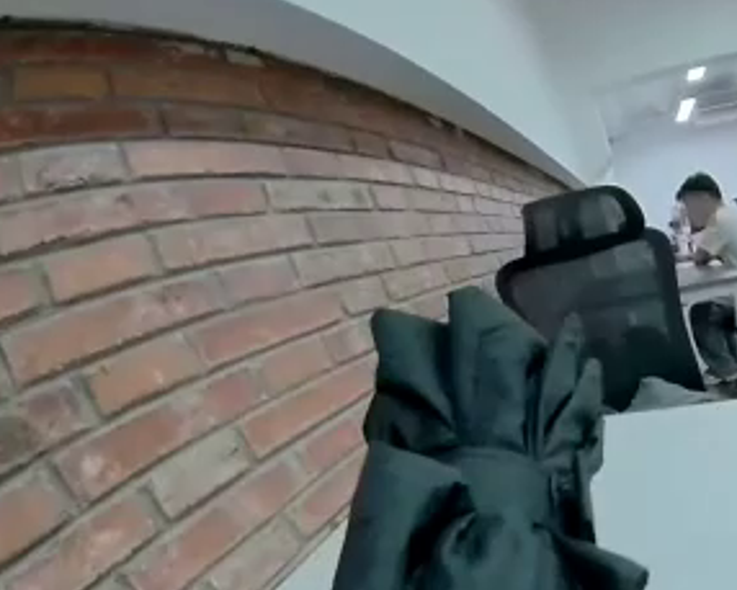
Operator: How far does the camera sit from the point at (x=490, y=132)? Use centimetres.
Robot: Approximately 119.3 cm
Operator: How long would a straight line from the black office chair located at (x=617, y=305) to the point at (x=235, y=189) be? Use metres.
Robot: Approximately 0.888 m
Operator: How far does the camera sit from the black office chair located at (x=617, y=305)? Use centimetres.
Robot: Approximately 89.2 cm
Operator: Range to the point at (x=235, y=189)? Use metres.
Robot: Approximately 0.547 m
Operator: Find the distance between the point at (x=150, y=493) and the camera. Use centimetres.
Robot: Approximately 34.3 cm
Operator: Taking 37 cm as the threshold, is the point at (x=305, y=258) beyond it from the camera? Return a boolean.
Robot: True
